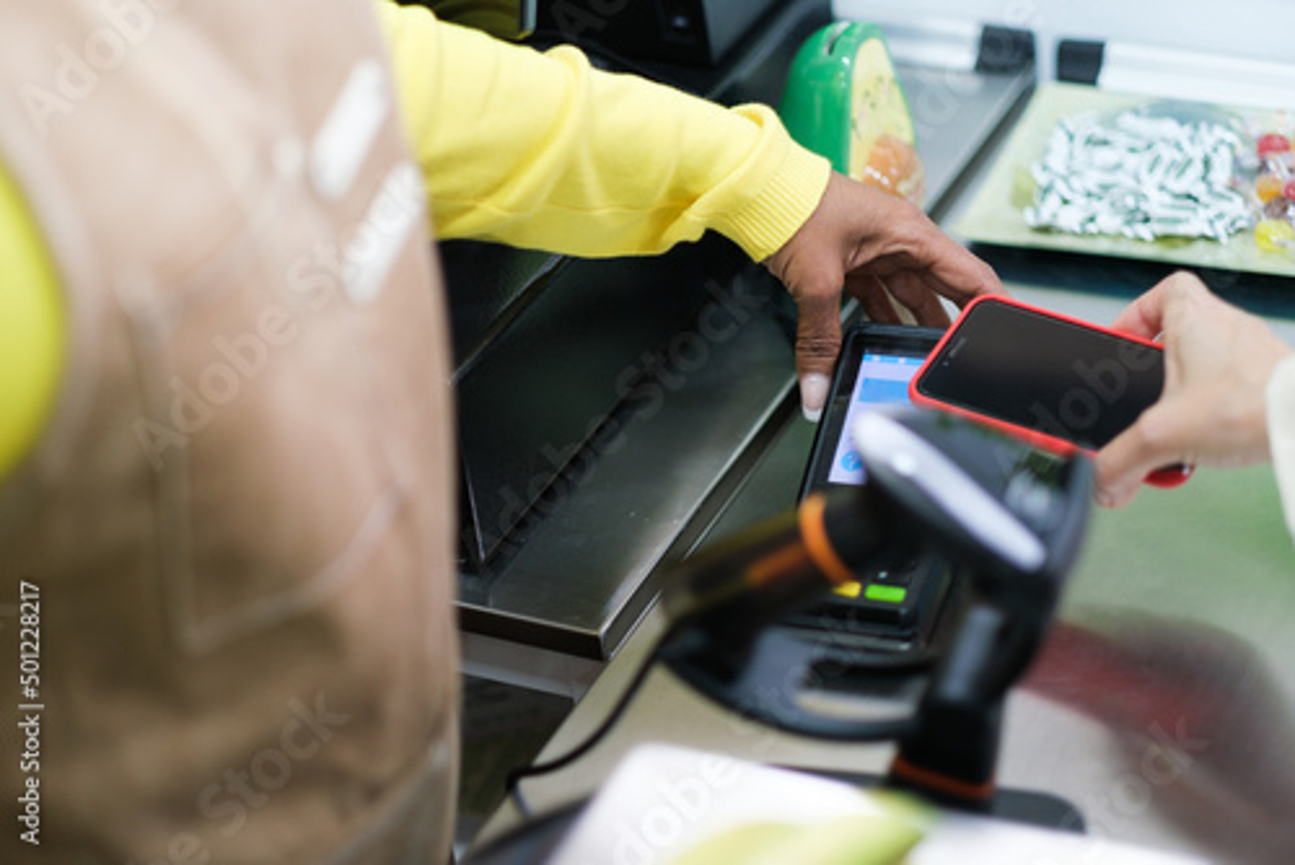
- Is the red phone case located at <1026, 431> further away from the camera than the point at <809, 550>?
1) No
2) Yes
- 2
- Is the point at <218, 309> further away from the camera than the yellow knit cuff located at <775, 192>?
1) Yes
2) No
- 2
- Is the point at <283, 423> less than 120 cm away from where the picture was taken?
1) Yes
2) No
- 1
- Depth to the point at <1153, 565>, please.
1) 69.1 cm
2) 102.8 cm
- 2
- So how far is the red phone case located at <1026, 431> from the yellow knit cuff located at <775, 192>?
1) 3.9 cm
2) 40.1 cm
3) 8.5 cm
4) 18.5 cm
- 4
